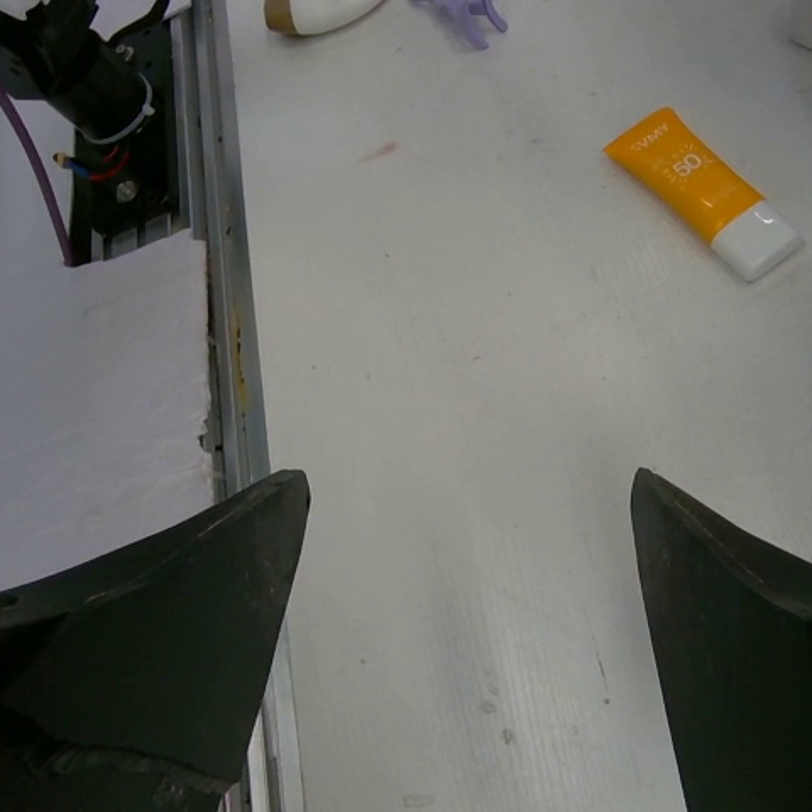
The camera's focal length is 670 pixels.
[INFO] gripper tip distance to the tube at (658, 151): 277 millimetres
